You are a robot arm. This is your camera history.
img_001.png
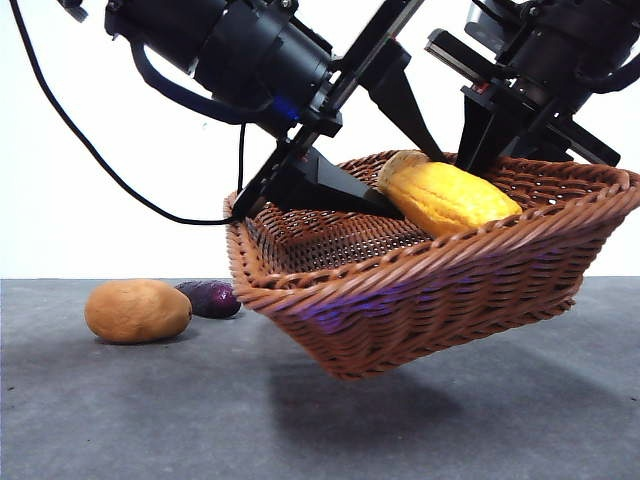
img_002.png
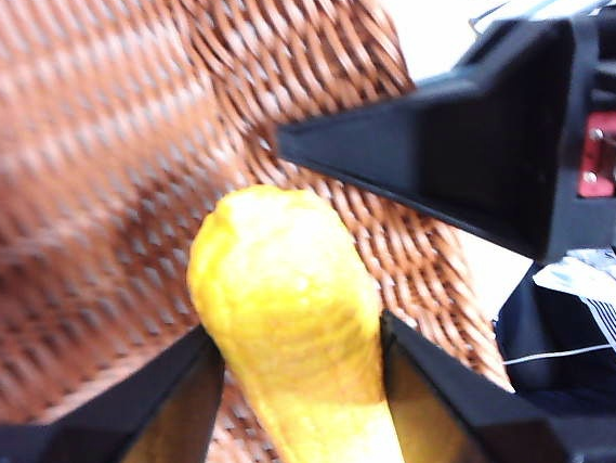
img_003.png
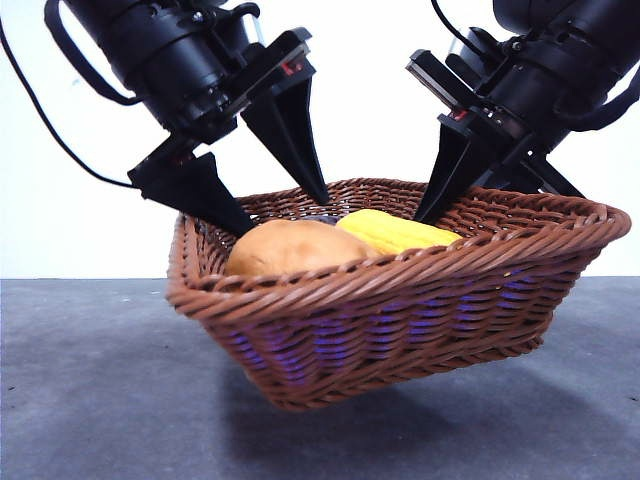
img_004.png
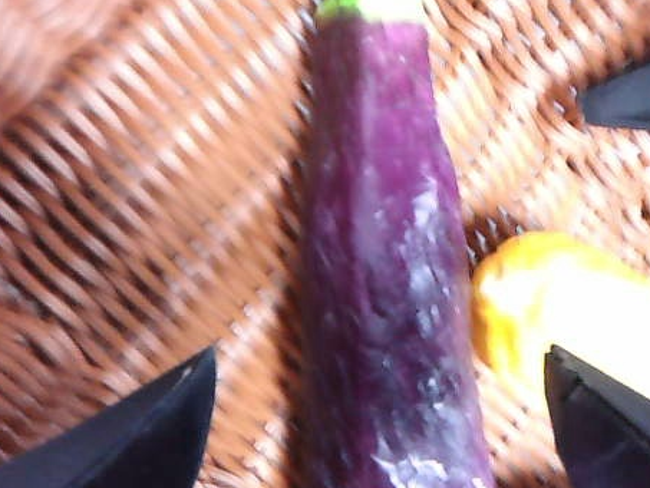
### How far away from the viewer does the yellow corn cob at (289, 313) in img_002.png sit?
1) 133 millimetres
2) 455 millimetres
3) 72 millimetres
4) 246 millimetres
1

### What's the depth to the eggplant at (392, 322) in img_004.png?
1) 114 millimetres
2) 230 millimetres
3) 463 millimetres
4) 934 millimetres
1

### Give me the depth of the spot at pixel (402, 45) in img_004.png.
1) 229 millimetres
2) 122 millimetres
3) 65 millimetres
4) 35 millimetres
2

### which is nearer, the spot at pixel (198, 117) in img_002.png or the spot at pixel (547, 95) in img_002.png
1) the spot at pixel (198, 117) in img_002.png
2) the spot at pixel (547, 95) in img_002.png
2

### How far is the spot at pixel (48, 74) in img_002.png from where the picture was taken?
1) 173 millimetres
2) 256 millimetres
1

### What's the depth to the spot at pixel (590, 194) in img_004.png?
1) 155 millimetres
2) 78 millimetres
1

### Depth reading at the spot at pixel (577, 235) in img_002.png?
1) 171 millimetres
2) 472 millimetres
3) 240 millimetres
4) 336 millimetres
1

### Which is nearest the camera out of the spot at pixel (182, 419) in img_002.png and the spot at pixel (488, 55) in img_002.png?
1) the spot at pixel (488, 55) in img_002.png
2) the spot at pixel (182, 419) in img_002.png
2

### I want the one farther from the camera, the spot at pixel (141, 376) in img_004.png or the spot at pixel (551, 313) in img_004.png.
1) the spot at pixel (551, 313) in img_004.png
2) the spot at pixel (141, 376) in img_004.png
2

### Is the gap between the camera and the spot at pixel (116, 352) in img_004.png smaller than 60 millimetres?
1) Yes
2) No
2

